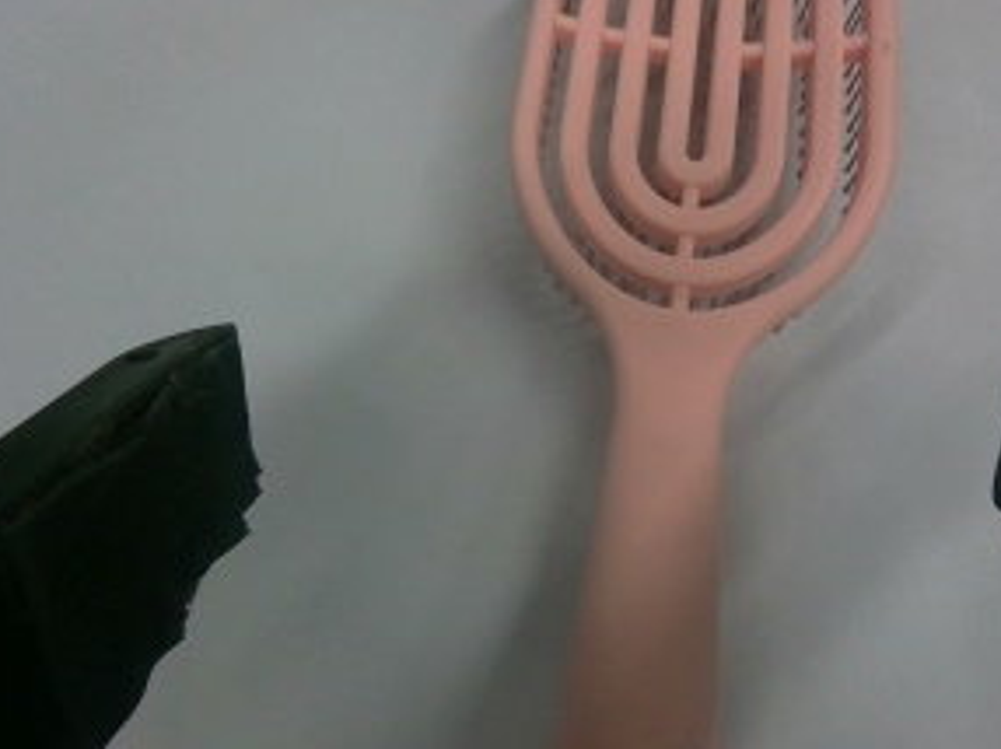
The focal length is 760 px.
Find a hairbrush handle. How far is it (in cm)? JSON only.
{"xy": [642, 670], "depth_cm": 12.3}
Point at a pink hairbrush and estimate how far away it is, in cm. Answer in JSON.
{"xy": [705, 127], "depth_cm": 15.1}
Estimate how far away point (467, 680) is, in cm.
14.9
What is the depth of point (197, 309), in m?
0.18
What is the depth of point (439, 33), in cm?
20.2
